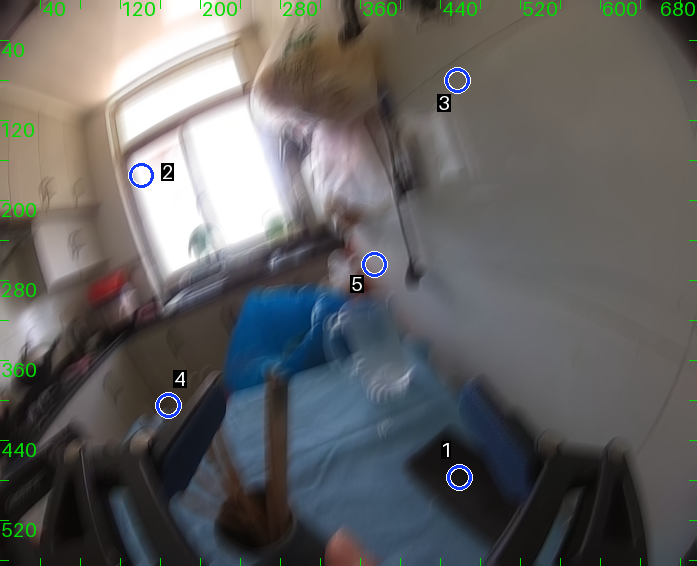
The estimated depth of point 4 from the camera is 1.440 meters.
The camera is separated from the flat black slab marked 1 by 0.243 meters.
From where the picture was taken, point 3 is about 0.273 meters away.
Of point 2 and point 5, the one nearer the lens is point 5.
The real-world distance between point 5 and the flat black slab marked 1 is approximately 0.874 meters.
